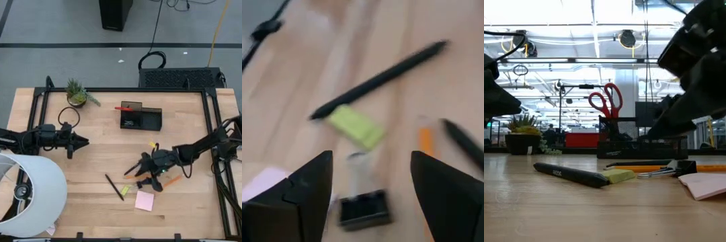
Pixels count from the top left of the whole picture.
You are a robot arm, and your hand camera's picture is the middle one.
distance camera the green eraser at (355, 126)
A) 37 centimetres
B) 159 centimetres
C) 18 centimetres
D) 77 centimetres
C
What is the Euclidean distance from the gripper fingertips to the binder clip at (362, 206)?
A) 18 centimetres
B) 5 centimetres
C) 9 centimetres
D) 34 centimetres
B
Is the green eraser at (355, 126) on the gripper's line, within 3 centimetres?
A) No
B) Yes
B
